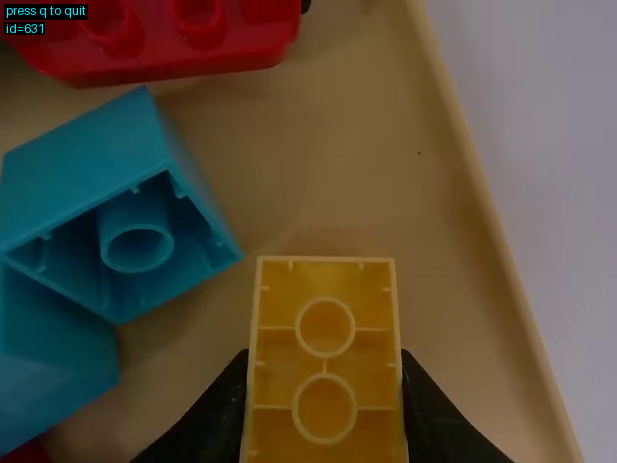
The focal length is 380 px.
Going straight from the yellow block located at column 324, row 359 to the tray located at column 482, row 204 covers 5.9 cm.
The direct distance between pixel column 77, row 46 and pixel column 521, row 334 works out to 12.7 cm.
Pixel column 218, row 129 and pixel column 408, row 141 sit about 4.9 cm from each other.
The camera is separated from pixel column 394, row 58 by 9.6 cm.
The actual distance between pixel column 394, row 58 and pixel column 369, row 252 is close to 5.0 cm.
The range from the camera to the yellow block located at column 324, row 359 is 8.0 cm.
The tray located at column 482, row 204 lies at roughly 10.1 cm from the camera.
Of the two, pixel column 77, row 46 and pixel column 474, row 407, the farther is pixel column 474, row 407.
